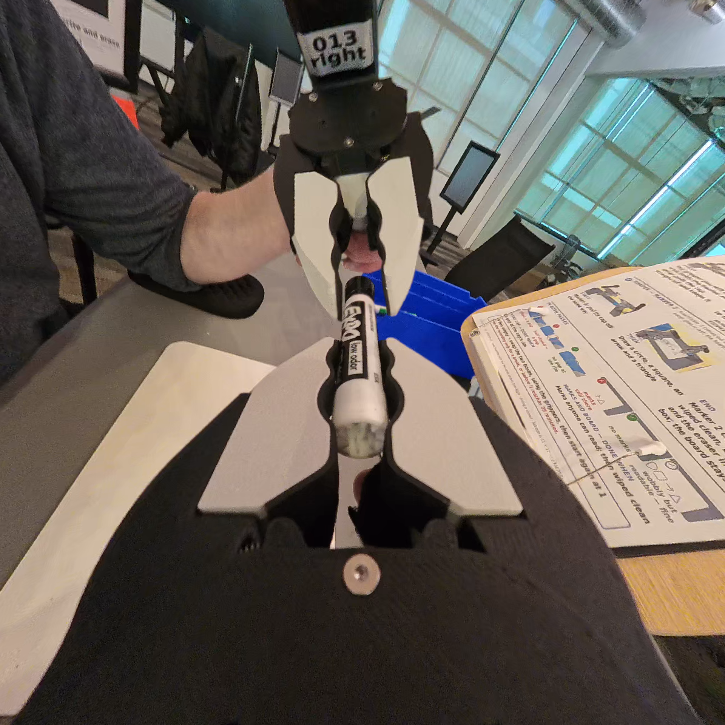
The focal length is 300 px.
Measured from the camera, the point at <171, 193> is 13.6 inches away.
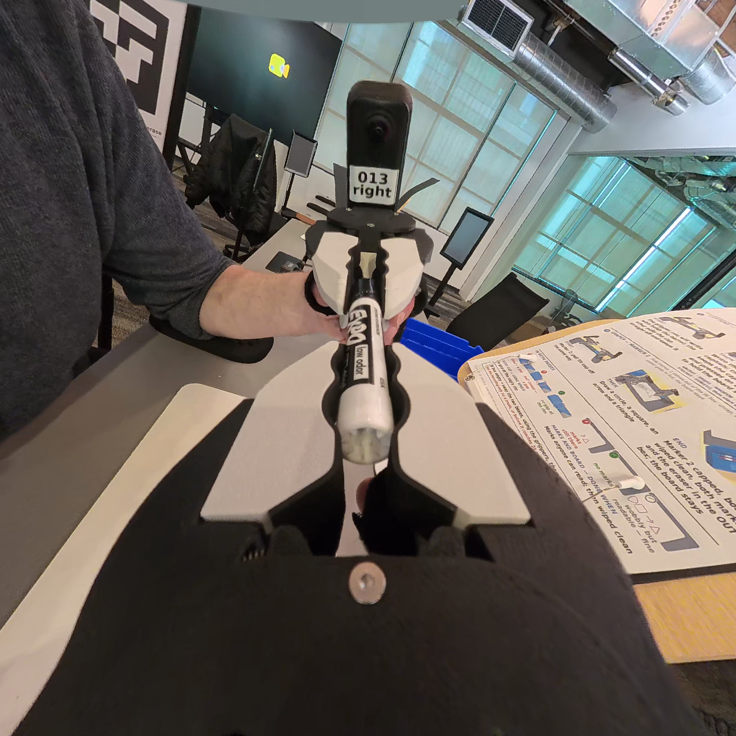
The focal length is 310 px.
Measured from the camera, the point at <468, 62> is 155.8 inches away.
